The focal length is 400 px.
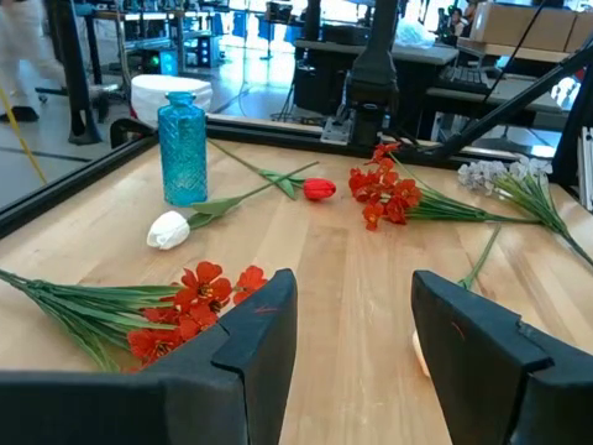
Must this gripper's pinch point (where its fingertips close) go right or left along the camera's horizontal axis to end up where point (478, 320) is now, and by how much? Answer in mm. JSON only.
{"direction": "right", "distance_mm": 18}

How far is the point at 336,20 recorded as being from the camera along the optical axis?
1.313 meters

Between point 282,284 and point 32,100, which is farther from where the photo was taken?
point 32,100

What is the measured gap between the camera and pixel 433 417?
0.875 feet

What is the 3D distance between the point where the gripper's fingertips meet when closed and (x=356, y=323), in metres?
0.250

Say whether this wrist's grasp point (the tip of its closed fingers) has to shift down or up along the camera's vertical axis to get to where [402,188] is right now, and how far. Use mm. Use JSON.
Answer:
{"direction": "up", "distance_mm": 65}

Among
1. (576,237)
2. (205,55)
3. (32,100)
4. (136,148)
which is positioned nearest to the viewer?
(576,237)

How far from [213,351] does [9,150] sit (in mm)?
3748

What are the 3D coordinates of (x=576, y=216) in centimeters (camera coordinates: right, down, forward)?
(42.5, -0.9, 57.9)

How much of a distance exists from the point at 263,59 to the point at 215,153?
16.477 feet

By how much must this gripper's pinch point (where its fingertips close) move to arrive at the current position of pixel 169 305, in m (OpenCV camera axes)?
(-0.109, 0.041, 0.189)

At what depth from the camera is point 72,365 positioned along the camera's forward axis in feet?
0.947

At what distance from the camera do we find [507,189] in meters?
0.591

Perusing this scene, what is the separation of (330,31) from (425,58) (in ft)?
1.082

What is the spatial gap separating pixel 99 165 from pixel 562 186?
773mm

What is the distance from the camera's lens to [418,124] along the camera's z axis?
122.4 centimetres

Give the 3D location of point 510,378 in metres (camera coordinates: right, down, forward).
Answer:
(0.033, 0.024, 0.060)

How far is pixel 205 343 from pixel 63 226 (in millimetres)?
456

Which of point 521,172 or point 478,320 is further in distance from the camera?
point 521,172

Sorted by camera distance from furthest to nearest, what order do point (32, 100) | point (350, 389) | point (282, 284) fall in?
point (32, 100), point (350, 389), point (282, 284)

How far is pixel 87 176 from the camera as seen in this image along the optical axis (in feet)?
1.832

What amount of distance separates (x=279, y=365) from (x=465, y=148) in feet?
2.528

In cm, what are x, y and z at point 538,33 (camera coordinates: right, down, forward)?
(133.3, -104.0, 212.2)

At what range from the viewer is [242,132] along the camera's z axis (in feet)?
2.570

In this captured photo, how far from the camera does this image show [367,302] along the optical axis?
0.373m

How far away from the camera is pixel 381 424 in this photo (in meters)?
0.260

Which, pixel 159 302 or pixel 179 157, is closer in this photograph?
pixel 159 302
